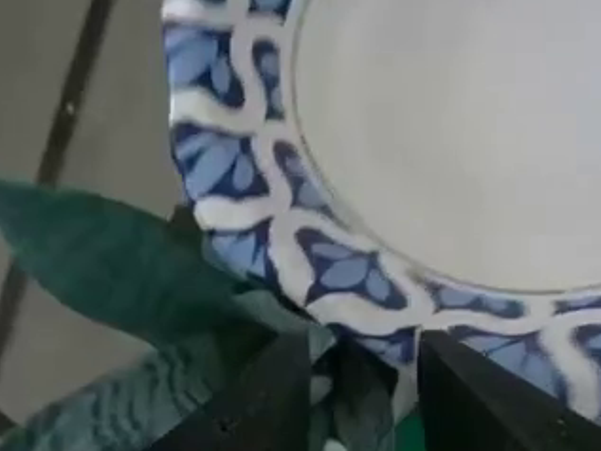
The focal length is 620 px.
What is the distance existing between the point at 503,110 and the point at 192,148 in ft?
0.291

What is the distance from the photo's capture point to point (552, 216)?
0.165 metres

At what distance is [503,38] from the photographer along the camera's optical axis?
0.586 ft

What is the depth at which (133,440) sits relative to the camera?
0.594 ft

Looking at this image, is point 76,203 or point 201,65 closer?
point 201,65

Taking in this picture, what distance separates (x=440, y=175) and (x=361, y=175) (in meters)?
0.023

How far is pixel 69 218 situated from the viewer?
0.680ft

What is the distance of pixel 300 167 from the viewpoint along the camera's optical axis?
6.68 inches

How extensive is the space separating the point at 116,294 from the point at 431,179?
0.114 m

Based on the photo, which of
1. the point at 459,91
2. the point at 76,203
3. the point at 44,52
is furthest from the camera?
the point at 44,52

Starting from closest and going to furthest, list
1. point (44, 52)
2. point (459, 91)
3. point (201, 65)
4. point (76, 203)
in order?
point (201, 65)
point (459, 91)
point (76, 203)
point (44, 52)

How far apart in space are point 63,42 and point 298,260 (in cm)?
132.2

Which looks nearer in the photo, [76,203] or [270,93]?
[270,93]

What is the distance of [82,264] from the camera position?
212mm

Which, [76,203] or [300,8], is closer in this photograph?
[300,8]

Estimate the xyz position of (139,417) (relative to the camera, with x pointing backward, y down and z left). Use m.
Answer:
(-0.183, 0.058, 0.048)

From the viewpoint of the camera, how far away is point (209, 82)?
15.9cm

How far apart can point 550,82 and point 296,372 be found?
0.416 ft

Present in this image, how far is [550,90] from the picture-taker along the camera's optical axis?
172 mm

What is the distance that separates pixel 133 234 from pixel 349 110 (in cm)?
8.7

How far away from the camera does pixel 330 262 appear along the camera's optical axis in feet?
0.496

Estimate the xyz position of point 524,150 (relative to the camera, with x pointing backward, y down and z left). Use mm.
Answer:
(-172, -21, -63)

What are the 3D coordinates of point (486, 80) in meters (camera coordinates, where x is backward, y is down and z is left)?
(-0.179, -0.042, -0.054)
